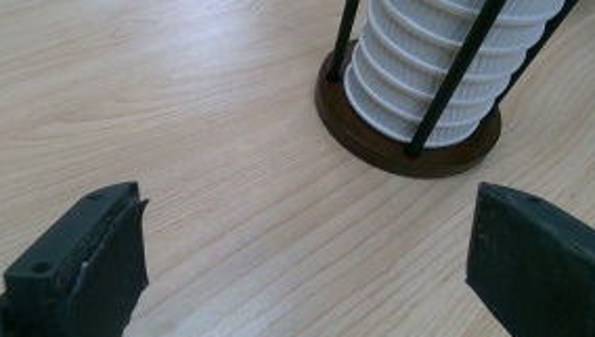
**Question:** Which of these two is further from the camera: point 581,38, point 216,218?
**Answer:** point 581,38

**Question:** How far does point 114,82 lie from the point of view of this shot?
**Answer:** 249 millimetres

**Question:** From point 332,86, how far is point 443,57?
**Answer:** 73 millimetres

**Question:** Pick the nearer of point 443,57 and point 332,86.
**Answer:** point 443,57

